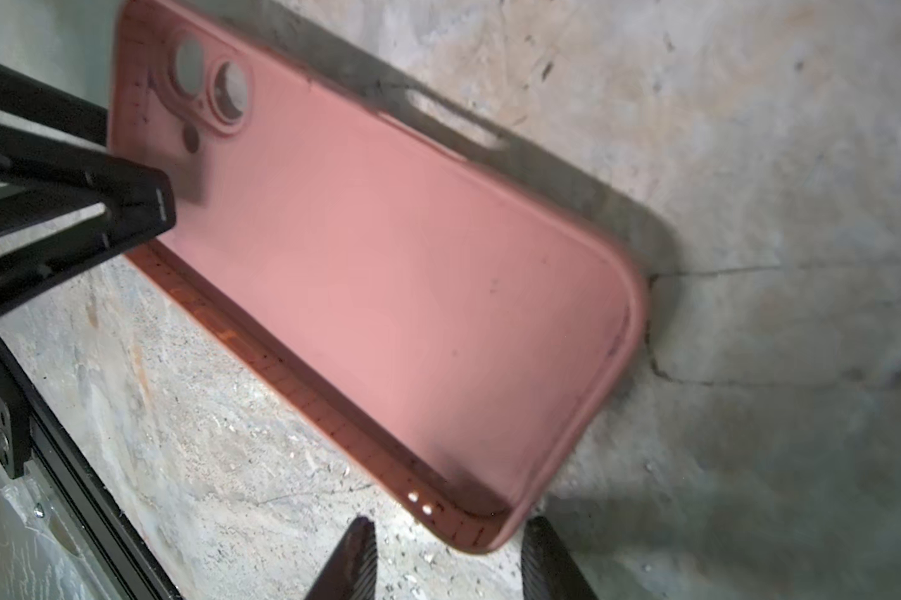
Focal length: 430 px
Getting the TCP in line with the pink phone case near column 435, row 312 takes 1 millimeter to the left and 43 millimeters up.
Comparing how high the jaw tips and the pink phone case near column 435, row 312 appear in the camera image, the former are lower.
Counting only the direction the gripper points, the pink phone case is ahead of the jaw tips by 21 millimeters.
